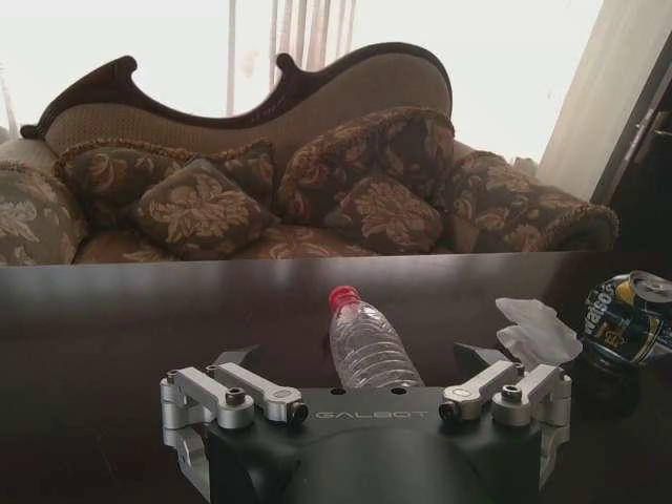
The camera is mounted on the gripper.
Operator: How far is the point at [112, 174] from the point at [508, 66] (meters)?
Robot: About 2.39 m
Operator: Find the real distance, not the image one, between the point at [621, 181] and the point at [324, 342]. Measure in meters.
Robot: About 2.09 m
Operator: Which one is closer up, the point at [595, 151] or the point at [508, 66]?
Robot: The point at [595, 151]
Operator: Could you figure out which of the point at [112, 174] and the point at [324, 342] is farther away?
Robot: The point at [112, 174]
